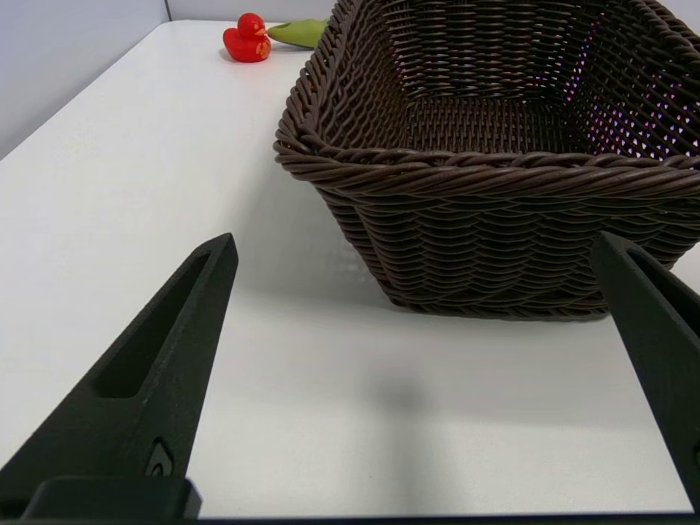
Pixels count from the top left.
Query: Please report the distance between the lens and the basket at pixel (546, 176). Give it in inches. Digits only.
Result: 5.7
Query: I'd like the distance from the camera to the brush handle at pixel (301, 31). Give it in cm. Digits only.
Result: 50.7
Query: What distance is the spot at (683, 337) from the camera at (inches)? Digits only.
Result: 3.1
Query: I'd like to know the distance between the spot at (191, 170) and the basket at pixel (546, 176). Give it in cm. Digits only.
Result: 28.0
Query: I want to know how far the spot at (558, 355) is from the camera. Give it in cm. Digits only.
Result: 21.5
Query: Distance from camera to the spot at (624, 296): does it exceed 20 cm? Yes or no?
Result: No
